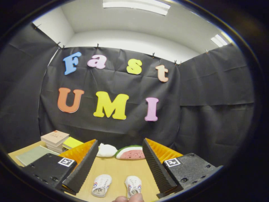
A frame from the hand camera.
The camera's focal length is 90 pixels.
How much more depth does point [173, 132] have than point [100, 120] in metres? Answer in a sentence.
Depth difference is 0.147 m.
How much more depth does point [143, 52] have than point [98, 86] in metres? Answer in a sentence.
Depth difference is 0.206 m.
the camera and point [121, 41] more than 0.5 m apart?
Yep
